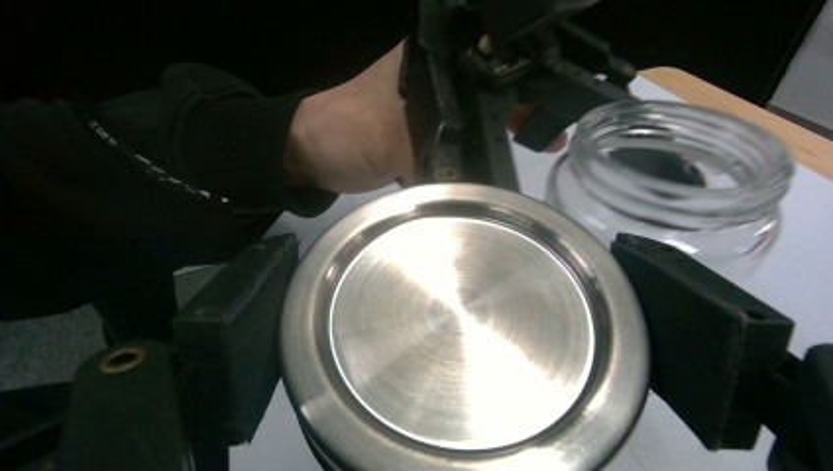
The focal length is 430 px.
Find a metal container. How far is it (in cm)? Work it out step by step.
Location: (464, 342)
Endpoints: (281, 327), (643, 327)
Apparent span = 643 - 281 = 362 px
Physical span ~ 6.3 cm
Depth = focal length * physical span / apparent span = 430 * 6.3 / 362 = 7.5 cm
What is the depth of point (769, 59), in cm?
118.7
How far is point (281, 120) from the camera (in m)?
0.231
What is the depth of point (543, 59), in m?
0.170
